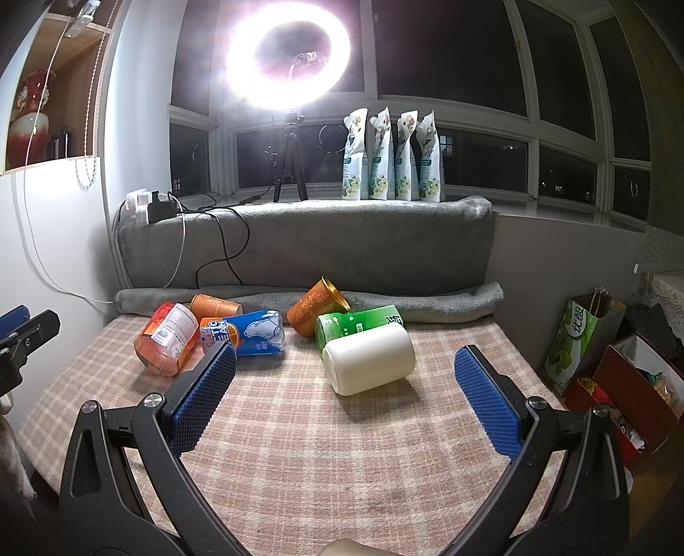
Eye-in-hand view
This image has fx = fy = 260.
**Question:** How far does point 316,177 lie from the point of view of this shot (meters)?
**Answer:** Roughly 1.198 meters.

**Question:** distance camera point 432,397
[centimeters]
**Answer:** Roughly 28.2 centimeters.

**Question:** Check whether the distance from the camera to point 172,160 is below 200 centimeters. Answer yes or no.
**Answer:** Yes.

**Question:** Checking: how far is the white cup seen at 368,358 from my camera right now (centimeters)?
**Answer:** Roughly 27.8 centimeters.

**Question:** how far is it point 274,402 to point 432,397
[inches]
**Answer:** Roughly 7.6 inches.

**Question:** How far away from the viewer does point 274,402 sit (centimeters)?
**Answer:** Roughly 28.5 centimeters.

